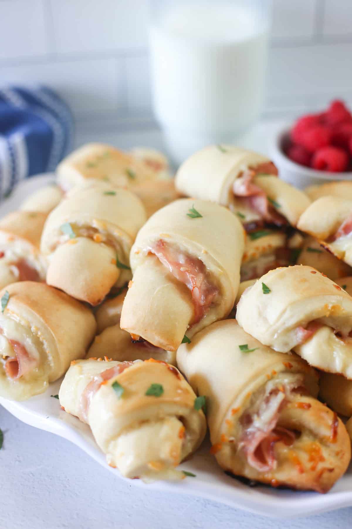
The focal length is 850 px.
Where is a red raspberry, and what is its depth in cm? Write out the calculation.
Position in the image: (330, 160)
Edge pixels: (312, 159), (348, 160)
Apparent span = √((348 - 312)² + (160 - 159)²) = 36 px
Physical span ≈ 2.5 cm
Depth = focal length × physical span / apparent span = 850 × 2.5 / 36 = 59.0 cm
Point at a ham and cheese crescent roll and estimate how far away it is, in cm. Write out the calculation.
Position in the image: (183, 271)
Edge pixels: (148, 341), (216, 203)
Apparent span = √((216 - 148)² + (341 - 203)²) = 154 px
Physical span ≈ 7.3 cm
Depth = focal length × physical span / apparent span = 850 × 7.3 / 154 = 40.3 cm
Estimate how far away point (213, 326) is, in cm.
40.3
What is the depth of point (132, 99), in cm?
81.2
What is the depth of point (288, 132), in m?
0.66
